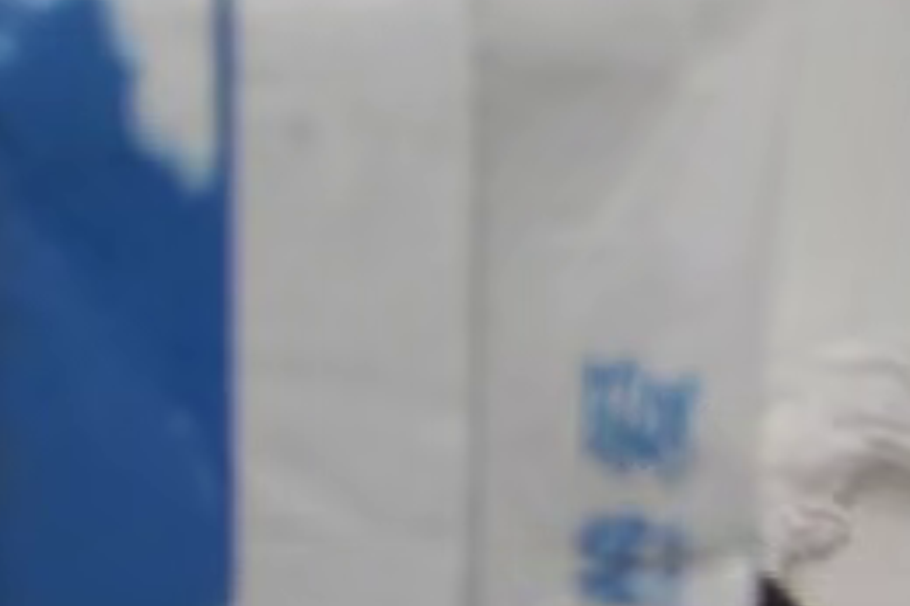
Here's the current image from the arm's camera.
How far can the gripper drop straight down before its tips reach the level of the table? Approximately 259 mm
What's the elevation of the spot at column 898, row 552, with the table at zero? Approximately 0 mm
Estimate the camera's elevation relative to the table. Approximately 380 mm
